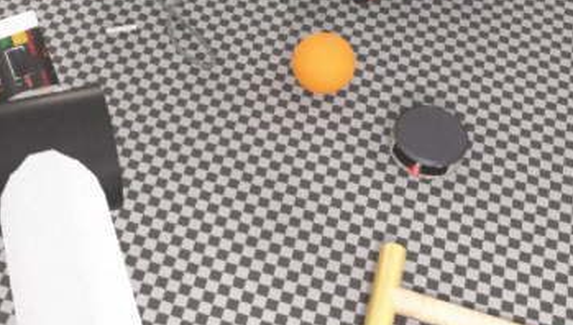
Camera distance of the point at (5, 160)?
50.0 centimeters
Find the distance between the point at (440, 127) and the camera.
104.7 centimeters
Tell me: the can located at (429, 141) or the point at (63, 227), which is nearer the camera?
the point at (63, 227)
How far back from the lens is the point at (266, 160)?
103.3 centimeters
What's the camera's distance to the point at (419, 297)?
93.6 centimeters
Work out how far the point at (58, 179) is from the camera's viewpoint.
49.2 centimeters
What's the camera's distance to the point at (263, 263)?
96.0 centimeters
